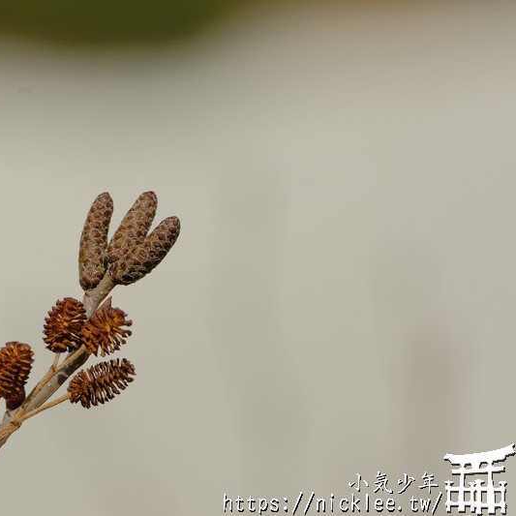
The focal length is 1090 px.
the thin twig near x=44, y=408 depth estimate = 21 centimetres.
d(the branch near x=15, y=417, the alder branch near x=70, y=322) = 2 centimetres.
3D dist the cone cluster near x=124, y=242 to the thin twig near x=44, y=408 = 4 centimetres.
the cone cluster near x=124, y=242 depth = 24 centimetres.
